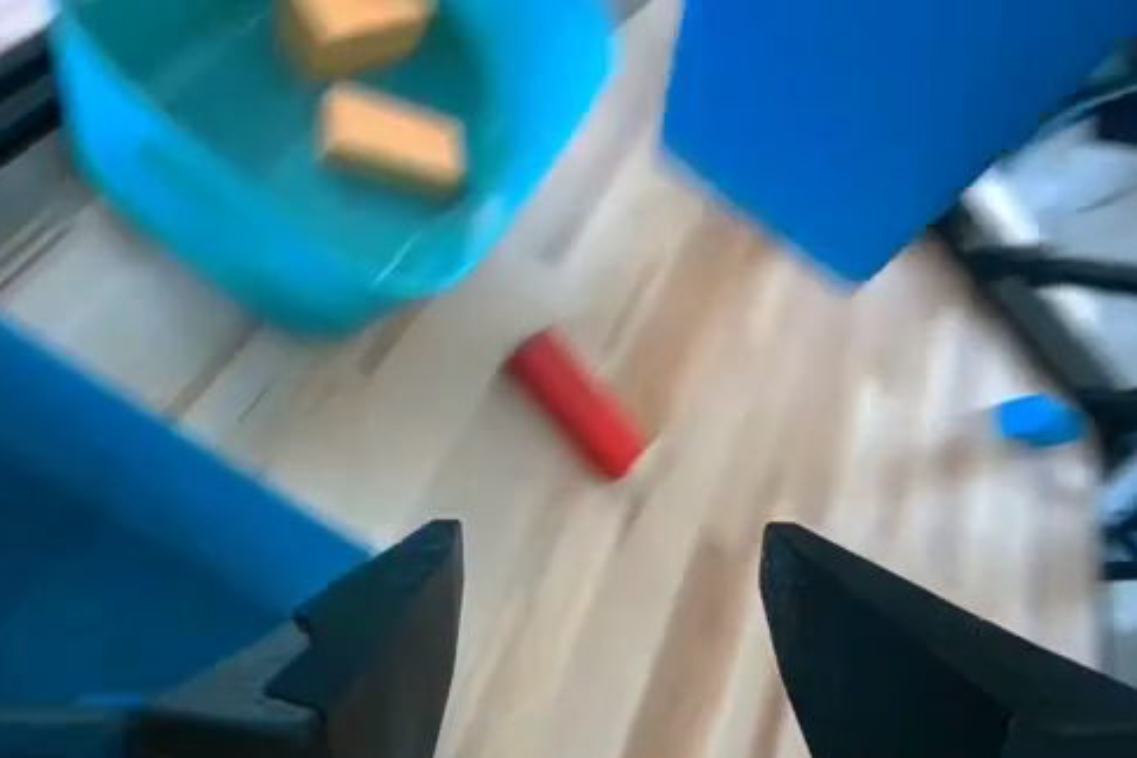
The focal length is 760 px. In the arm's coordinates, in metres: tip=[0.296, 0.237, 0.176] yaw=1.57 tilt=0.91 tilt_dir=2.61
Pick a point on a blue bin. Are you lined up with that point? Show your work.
Blue bin: pixel (108, 560)
Spot straight below the gripper: (283, 667)
Error right in the picture ≈ -0.059 m
Error up in the picture ≈ 0.029 m
Picture right, in the arm's axes = (cos(yaw), sin(yaw)) = (cos(1.57), sin(1.57)) = (0.001, 1.000)
Picture up, in the arm's axes = (-sin(yaw), cos(yaw)) = (-1.000, 0.001)
Move = error right * picture right + error up * picture up = -0.059 * (0.001, 1.000) + 0.029 * (-1.000, 0.001) = (-0.029, -0.059) m
Target = tip + move = (0.296, 0.237) + (-0.029, -0.059) = (0.267, 0.178) m
Length of the move = sqrt((-0.029)^2 + (-0.059)^2) = 0.066 m
Lined up (within 0.02 m)? 0.066 >= 0.02, so no
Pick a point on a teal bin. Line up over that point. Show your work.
Teal bin: pixel (160, 54)
Spot straight below the gripper: (283, 667)
Error right in the picture ≈ -0.081 m
Error up in the picture ≈ 0.215 m
Picture right, in the arm's axes = (cos(yaw), sin(yaw)) = (cos(1.57), sin(1.57)) = (0.001, 1.000)
Picture up, in the arm's axes = (-sin(yaw), cos(yaw)) = (-1.000, 0.001)
Move = error right * picture right + error up * picture up = -0.081 * (0.001, 1.000) + 0.215 * (-1.000, 0.001) = (-0.215, -0.081) m
Target = tip + move = (0.296, 0.237) + (-0.215, -0.081) = (0.081, 0.156) m
Length of the move = sqrt((-0.215)^2 + (-0.081)^2) = 0.230 m
Already lined up (within 0.02 m)? 0.230 >= 0.02, so no
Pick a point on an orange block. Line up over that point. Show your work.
Orange block: pixel (389, 139)
Spot straight below the gripper: (283, 667)
Error right in the picture ≈ 0.008 m
Error up in the picture ≈ 0.217 m
Picture right, in the arm's axes = (cos(yaw), sin(yaw)) = (cos(1.57), sin(1.57)) = (0.001, 1.000)
Picture up, in the arm's axes = (-sin(yaw), cos(yaw)) = (-1.000, 0.001)
Move = error right * picture right + error up * picture up = 0.008 * (0.001, 1.000) + 0.217 * (-1.000, 0.001) = (-0.217, 0.008) m
Target = tip + move = (0.296, 0.237) + (-0.217, 0.008) = (0.079, 0.245) m
Length of the move = sqrt((-0.217)^2 + 0.008^2) = 0.217 m
Already lined up (within 0.02 m)? 0.217 >= 0.02, so no
